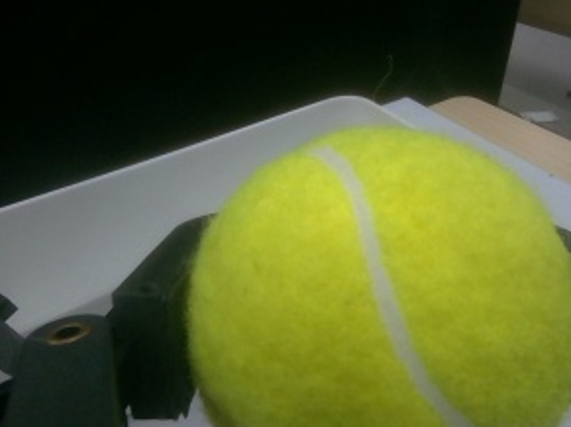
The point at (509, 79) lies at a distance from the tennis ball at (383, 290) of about 2.31 m.
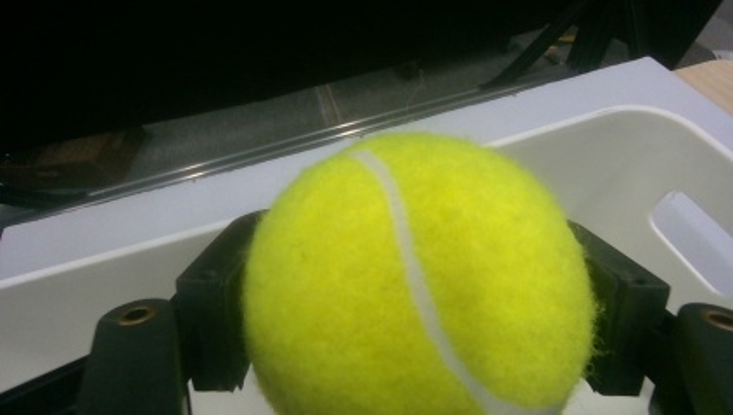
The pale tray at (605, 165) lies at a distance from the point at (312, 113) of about 1.21 m.
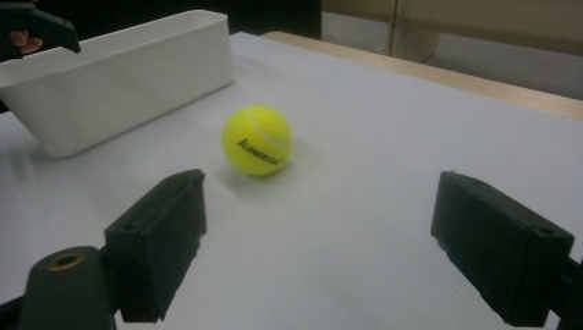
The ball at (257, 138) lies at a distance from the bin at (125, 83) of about 0.21 m.
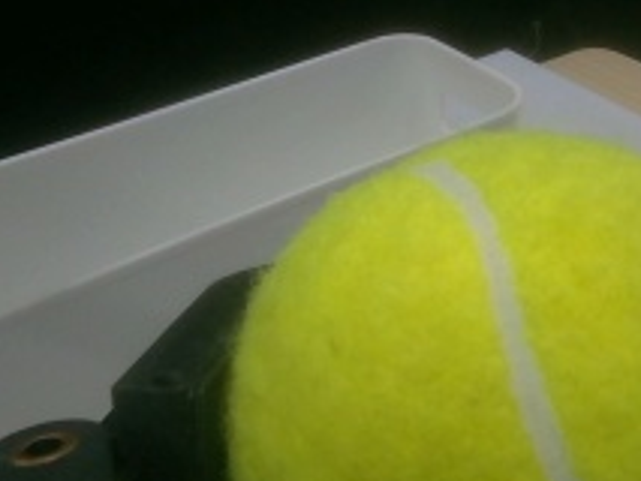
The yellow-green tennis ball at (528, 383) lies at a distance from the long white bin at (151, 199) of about 0.27 m.
